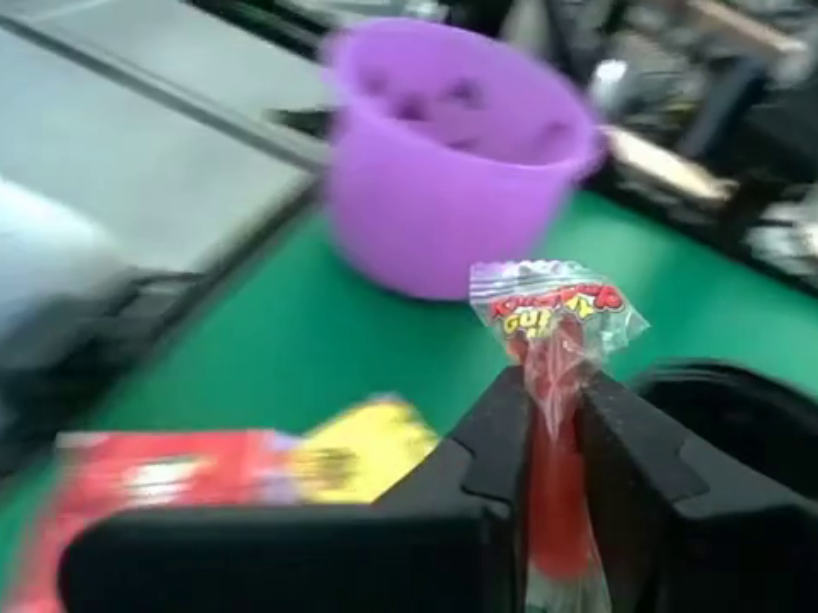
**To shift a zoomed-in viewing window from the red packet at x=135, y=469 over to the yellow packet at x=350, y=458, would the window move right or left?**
Right

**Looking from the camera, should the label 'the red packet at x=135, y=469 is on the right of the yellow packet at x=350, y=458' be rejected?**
Yes

